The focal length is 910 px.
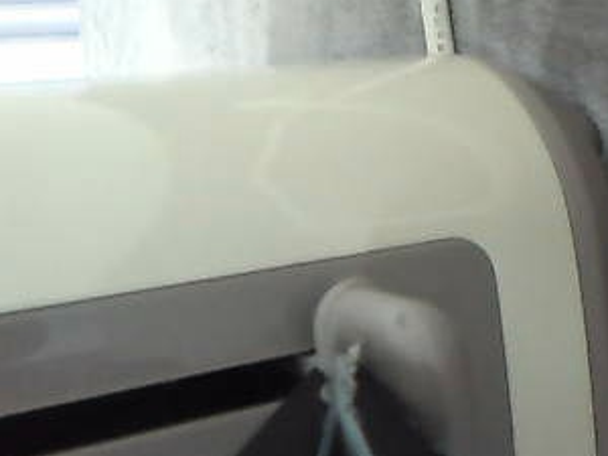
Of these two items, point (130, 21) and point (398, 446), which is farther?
point (130, 21)

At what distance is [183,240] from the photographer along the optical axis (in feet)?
0.517

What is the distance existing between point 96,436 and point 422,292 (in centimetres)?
6.3

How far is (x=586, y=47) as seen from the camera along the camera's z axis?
0.680 feet

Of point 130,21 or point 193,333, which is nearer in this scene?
point 193,333

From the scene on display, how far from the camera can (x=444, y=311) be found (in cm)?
17.2

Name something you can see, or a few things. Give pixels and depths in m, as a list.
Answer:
- button (371,323): 0.156 m

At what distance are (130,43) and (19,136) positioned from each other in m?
0.597

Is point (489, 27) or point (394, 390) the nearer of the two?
point (394, 390)

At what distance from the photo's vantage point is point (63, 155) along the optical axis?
0.159 m

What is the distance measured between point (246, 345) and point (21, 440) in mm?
39

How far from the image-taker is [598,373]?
18.6 centimetres

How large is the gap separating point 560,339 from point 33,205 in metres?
0.104

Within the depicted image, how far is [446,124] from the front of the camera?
186 millimetres

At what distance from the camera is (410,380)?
153mm

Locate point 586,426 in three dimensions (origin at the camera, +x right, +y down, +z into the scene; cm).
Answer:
(5.8, 4.1, 18.6)

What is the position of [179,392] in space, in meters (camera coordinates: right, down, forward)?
(-0.021, 0.028, 0.158)

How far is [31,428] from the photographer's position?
5.87 inches
